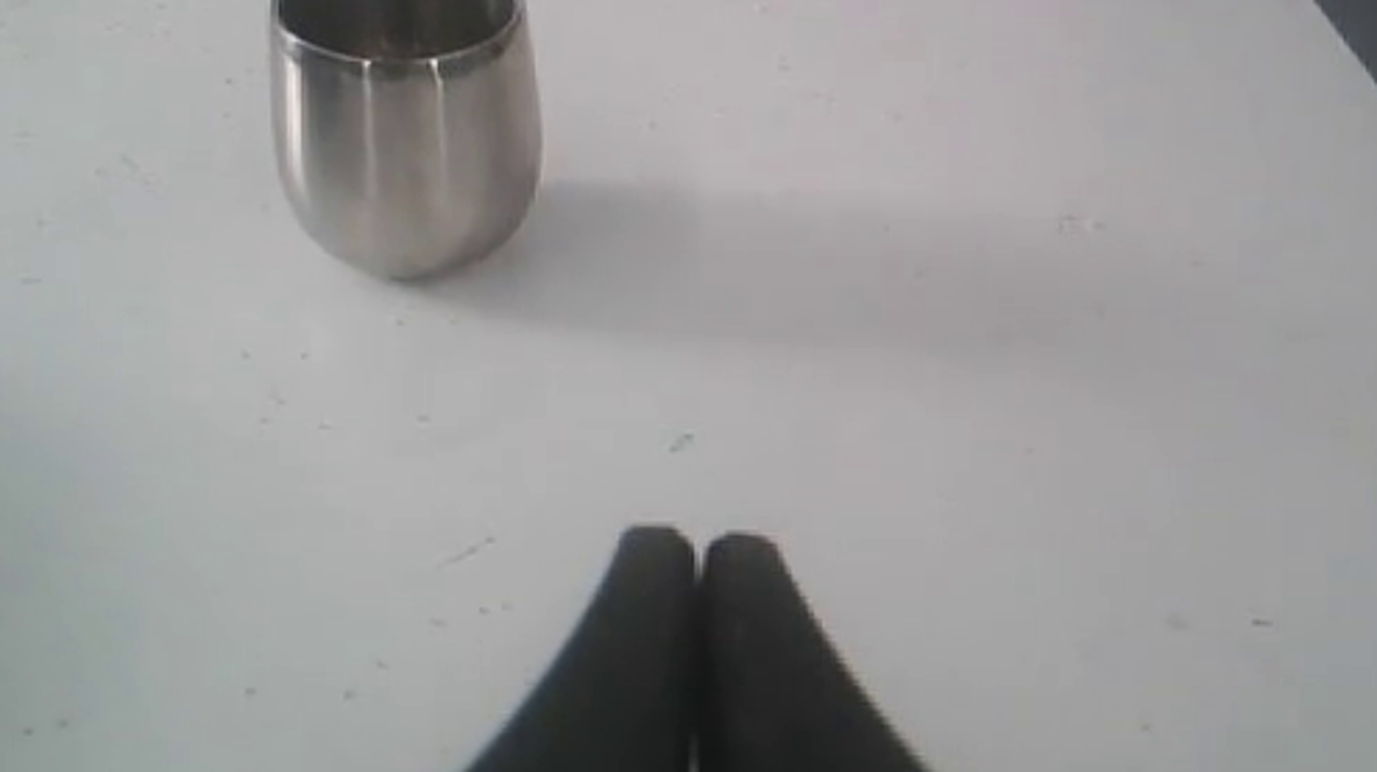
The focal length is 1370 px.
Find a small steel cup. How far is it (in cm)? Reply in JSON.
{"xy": [408, 112], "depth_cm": 35.3}
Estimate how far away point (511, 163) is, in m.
0.38
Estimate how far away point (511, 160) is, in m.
0.38
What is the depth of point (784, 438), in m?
0.35
